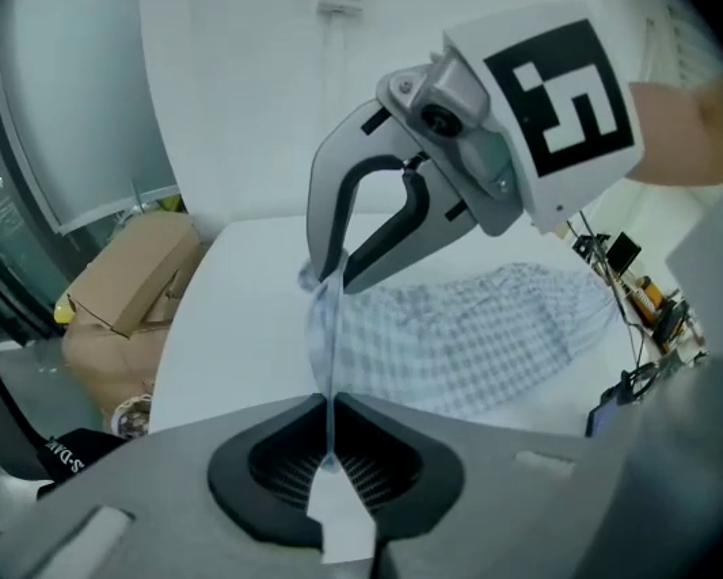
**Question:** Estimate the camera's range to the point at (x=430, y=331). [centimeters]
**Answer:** Approximately 29.0 centimeters.

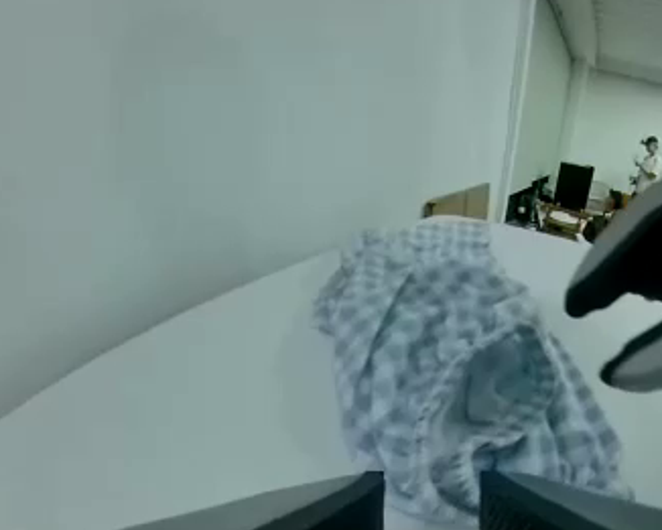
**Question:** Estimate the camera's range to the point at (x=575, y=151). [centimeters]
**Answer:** Approximately 361.7 centimeters.

